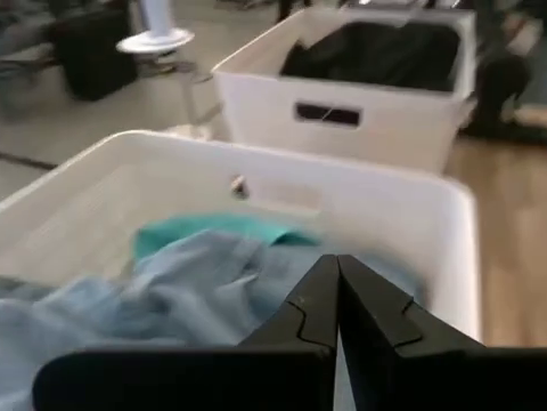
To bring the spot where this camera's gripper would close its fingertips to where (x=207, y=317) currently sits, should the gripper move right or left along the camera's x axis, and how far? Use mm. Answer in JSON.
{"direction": "left", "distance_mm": 59}

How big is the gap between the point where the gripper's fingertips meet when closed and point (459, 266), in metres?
0.155

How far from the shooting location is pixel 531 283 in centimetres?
43.6

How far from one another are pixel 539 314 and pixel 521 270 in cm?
6.9

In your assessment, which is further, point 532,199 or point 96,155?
point 532,199

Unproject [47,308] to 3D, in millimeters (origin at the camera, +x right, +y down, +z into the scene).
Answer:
(-139, 64, 239)

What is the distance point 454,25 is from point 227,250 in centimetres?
51.6

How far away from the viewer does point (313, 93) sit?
0.422 meters

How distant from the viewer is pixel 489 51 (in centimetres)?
63.8

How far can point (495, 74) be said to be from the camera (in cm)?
62.7

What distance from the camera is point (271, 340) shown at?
0.195 feet

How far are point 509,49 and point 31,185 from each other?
0.737 m

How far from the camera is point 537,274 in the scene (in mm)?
446

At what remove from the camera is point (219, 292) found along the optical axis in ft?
0.794

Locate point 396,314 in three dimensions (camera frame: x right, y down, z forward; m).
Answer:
(0.023, 0.020, 0.066)

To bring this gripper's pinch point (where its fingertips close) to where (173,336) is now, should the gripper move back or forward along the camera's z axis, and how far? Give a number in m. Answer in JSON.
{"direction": "forward", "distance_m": 0.119}

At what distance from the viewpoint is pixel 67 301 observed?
0.243 meters

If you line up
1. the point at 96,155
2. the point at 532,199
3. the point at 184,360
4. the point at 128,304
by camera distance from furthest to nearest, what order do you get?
1. the point at 532,199
2. the point at 96,155
3. the point at 128,304
4. the point at 184,360

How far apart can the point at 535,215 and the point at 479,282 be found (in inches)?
7.26

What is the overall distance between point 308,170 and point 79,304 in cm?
18.5

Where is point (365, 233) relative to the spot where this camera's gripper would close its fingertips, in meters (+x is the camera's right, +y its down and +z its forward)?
(0.061, 0.004, 0.211)

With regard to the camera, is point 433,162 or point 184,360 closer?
point 184,360

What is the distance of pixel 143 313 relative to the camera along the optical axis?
0.764 feet

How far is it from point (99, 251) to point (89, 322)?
0.360ft

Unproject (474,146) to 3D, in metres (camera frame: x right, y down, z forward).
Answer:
(0.399, -0.116, 0.697)

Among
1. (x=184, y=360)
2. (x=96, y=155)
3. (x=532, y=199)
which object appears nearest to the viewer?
(x=184, y=360)

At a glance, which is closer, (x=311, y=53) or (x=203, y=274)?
(x=203, y=274)
